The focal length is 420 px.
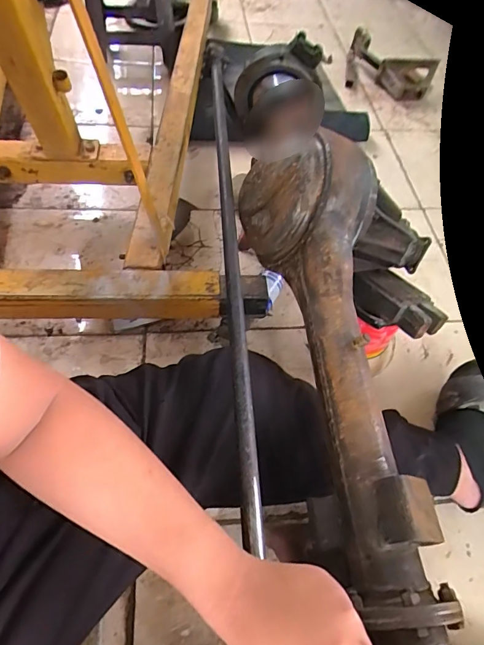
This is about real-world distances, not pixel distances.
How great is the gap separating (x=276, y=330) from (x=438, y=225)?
52.4cm

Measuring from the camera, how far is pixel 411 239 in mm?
742

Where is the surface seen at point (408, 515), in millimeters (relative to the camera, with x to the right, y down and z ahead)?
(168, 194, 421)

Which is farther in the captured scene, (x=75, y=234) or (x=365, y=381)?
(x=75, y=234)

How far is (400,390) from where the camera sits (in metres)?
0.891

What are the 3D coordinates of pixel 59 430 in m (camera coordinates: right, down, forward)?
(-0.158, 0.094, 0.362)

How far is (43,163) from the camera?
0.942 metres

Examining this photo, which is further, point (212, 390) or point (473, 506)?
point (473, 506)

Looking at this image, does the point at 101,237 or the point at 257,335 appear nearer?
the point at 257,335

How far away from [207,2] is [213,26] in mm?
214

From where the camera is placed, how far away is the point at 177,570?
347 millimetres

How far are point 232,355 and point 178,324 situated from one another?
44.2 cm

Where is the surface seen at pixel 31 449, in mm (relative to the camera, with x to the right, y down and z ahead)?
(-181, 109, 357)

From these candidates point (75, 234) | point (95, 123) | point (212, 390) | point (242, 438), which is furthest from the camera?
point (95, 123)

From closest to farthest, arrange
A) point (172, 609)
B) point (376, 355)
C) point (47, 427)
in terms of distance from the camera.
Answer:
point (47, 427) → point (172, 609) → point (376, 355)

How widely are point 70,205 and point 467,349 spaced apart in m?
1.016

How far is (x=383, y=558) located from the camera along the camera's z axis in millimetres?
425

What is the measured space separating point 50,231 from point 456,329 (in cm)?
99.4

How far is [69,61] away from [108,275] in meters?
0.910

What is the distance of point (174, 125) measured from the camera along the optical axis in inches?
39.00

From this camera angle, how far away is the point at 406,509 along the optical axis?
0.423 meters

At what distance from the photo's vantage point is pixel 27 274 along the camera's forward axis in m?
0.777

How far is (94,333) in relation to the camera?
912mm
